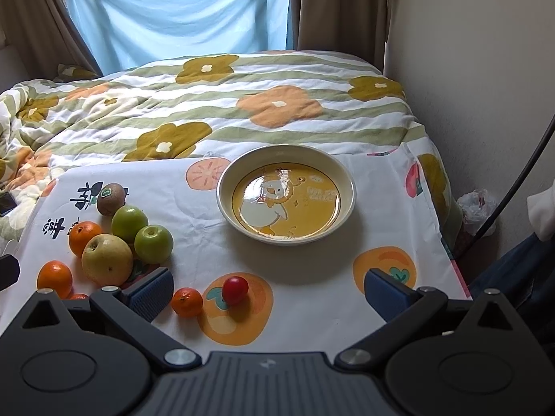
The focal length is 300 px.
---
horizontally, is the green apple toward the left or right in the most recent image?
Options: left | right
left
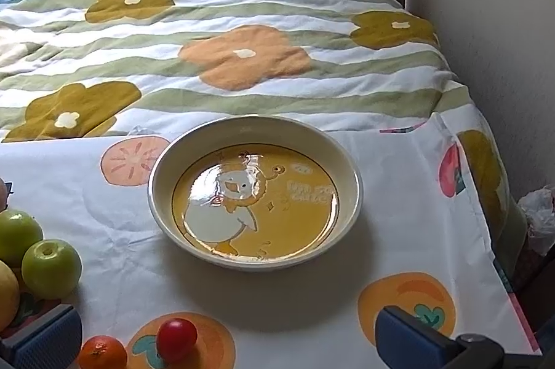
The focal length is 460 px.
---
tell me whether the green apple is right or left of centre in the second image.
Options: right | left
left
